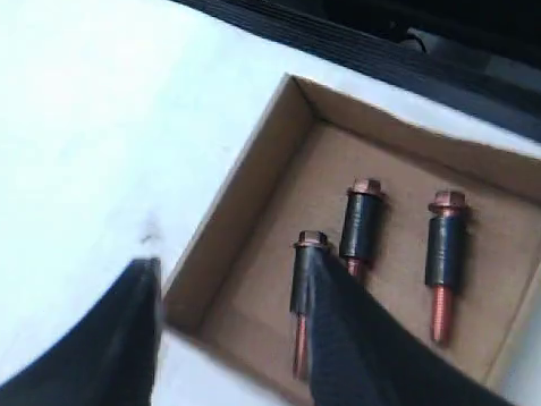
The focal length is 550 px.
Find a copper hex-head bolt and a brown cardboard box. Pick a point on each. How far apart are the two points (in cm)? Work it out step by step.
Copper hex-head bolt: at (448, 223), depth ≈ 30.2 cm
Brown cardboard box: at (318, 138), depth ≈ 35.5 cm
Gap across the image ≈ 7.8 cm
Depth gap = 35.5 - 30.2 = 5.3 cm
Distance = √(gap across the image² + depth gap²) = √(7.8² + 5.3²) = 9.4 cm
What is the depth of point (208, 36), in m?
0.415
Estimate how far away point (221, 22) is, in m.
0.417
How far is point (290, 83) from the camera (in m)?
0.322
